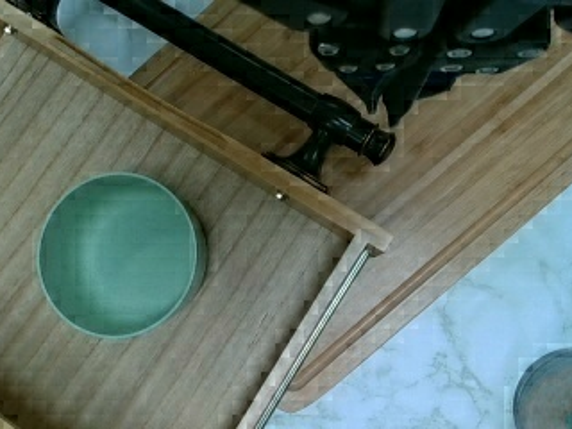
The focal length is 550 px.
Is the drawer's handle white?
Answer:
No, the drawer's handle is black.
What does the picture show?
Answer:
An open wooden drawer with a black handle holds a green bowl, above a wooden board on a marbled surface, with a dark gripper at the top.
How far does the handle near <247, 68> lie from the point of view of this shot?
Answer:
Maybe 37.7 cm.
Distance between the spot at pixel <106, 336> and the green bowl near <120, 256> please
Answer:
6.9 cm
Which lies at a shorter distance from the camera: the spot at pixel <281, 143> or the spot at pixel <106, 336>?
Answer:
That's the spot at pixel <106, 336>.
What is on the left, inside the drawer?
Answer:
It is a round green bowl.
